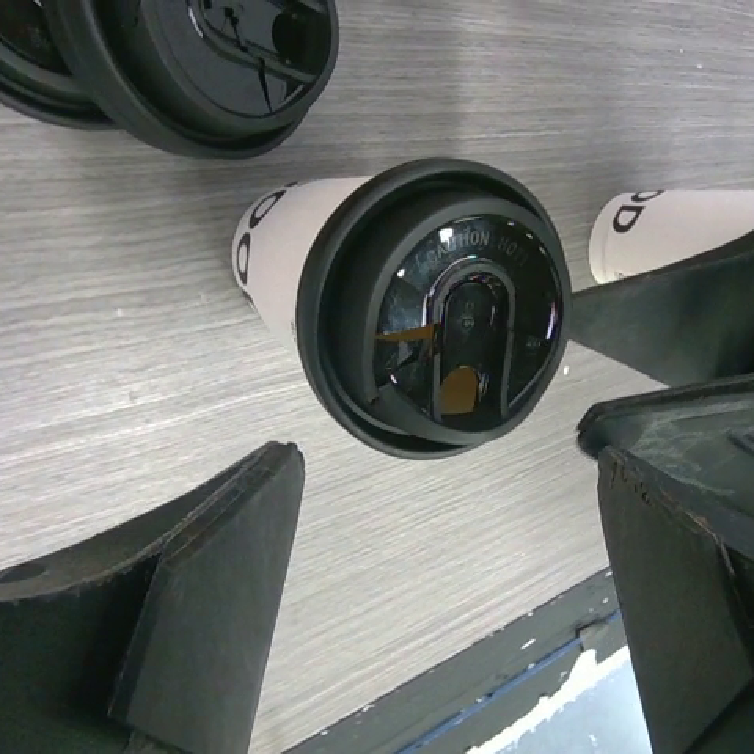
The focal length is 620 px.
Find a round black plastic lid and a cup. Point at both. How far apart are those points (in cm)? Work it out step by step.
Round black plastic lid: pixel (8, 55), depth ~ 17.4 cm
Cup: pixel (417, 289), depth ~ 16.2 cm
Gap across the image ~ 13.6 cm
Depth gap = 17.4 - 16.2 = 1.2 cm
Total distance = sqrt(gap across the image**2 + depth gap**2) = sqrt(13.6**2 + 1.2**2) = 13.7 cm
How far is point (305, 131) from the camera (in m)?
0.25
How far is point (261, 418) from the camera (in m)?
0.28
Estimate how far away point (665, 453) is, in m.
0.15
